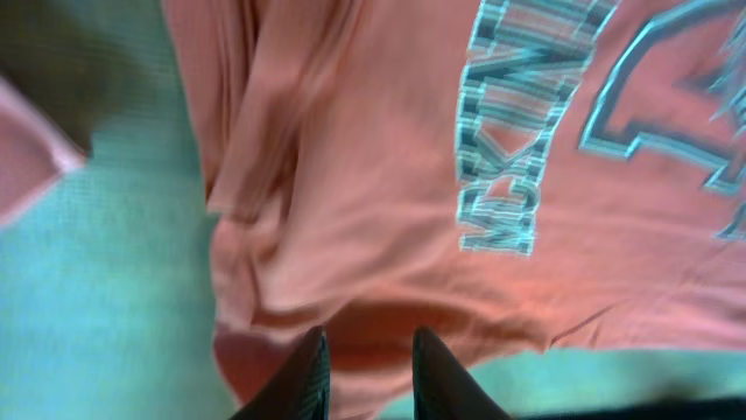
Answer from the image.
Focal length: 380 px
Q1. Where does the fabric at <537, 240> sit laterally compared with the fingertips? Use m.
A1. 0.089 right

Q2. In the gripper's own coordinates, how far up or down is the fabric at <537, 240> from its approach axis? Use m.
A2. 0.032 down

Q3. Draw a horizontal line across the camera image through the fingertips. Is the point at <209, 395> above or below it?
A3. below

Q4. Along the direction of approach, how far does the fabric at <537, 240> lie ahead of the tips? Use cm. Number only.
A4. 10.6

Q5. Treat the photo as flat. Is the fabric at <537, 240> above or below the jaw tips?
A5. above

